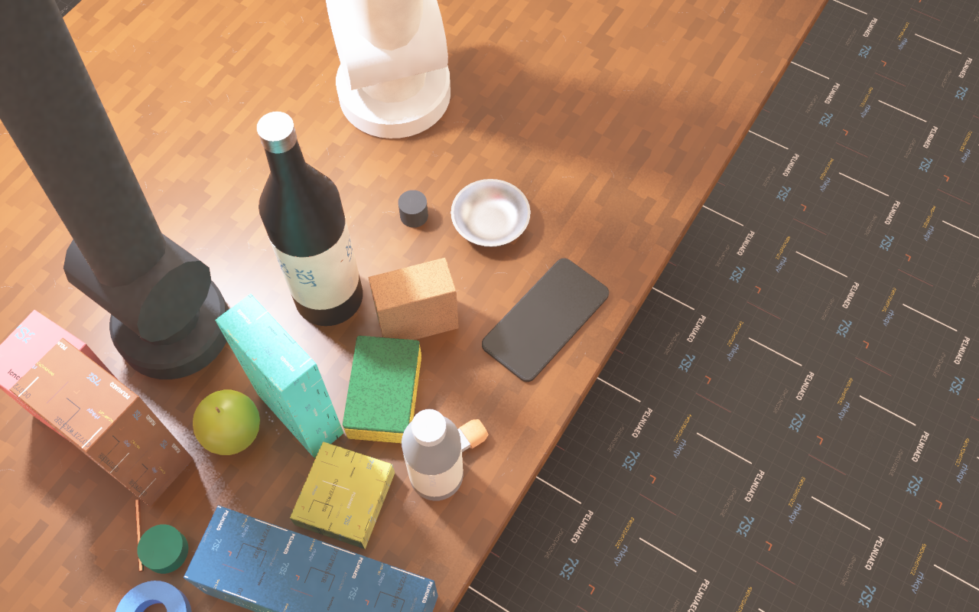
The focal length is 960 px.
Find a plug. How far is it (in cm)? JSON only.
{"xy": [472, 434], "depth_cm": 96.7}
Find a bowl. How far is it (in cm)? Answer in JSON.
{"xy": [490, 213], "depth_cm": 110.4}
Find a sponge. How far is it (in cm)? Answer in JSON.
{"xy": [382, 389], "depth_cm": 96.8}
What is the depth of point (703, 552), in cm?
154.9
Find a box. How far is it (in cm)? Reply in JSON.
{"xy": [343, 495], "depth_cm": 92.6}
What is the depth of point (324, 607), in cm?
83.4
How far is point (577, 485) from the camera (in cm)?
160.0
